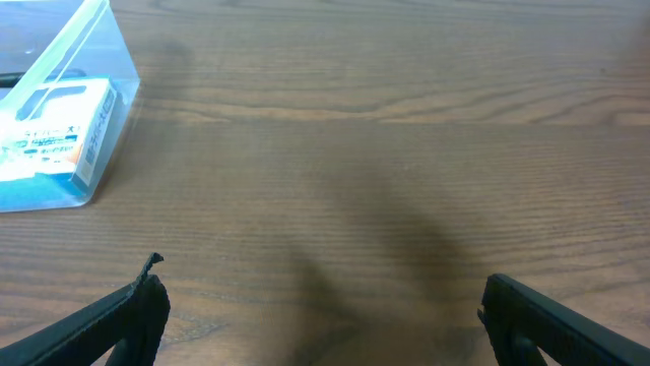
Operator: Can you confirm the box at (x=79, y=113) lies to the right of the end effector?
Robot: no
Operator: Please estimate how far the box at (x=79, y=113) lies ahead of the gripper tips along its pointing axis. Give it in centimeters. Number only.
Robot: 19.8
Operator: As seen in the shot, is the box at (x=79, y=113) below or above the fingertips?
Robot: above
